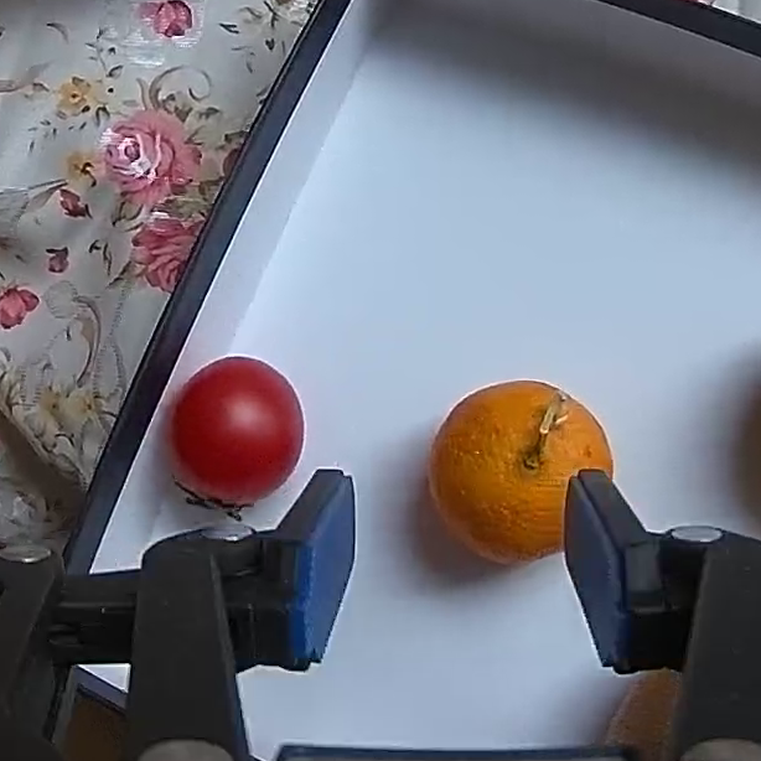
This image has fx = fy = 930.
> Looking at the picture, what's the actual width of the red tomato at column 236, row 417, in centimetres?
3.2 centimetres, roughly.
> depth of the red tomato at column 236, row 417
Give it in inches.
It's 8.3 inches away.
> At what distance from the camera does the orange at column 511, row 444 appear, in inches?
Around 7.9 inches.
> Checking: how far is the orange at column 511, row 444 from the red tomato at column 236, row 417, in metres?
0.065 metres
